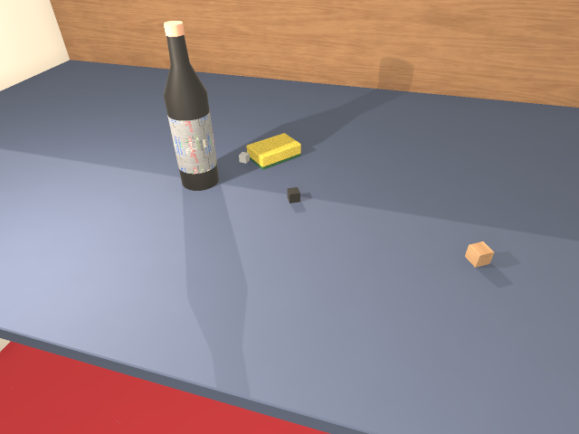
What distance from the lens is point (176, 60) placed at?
66.9cm

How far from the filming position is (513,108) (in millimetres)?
1098

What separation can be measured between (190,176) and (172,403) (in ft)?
2.663

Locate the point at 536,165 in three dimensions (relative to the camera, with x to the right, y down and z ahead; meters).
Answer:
(0.531, -0.110, 0.868)

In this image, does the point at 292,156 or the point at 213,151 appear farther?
the point at 292,156

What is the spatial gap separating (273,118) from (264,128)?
0.061 m

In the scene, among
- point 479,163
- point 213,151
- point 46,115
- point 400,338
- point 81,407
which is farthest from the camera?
point 81,407

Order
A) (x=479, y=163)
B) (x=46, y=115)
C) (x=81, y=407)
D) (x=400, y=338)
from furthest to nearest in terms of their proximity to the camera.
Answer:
(x=81, y=407), (x=46, y=115), (x=479, y=163), (x=400, y=338)

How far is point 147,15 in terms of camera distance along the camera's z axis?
4.217 ft

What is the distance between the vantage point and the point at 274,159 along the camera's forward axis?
0.868 m

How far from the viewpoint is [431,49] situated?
1115 mm

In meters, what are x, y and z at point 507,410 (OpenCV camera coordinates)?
(0.248, 0.219, 0.459)

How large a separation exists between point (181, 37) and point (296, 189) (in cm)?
32.5

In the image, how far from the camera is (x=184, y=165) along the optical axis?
77.5cm

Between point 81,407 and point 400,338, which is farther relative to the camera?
point 81,407

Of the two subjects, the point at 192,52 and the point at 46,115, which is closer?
the point at 46,115

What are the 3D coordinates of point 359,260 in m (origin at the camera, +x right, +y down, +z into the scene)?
(0.112, 0.070, 0.648)

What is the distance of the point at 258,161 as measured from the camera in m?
0.866

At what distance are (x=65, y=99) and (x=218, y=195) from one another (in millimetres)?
713

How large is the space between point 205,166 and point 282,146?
186 mm

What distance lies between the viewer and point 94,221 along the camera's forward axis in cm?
73.2

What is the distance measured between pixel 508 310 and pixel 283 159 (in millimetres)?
519

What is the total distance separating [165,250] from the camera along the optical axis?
67.2 cm
